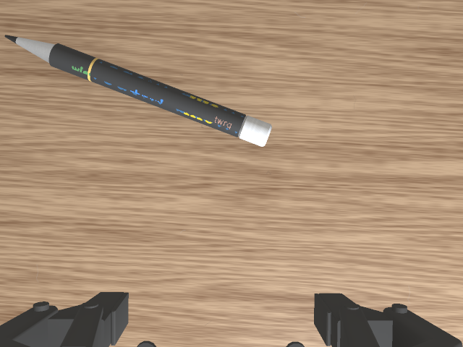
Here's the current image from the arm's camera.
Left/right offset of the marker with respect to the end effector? 3.5 cm to the left
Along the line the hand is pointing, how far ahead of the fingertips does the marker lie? approximately 5.5 cm
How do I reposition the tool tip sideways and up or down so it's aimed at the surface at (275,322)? 2.8 cm to the right; 3.0 cm down
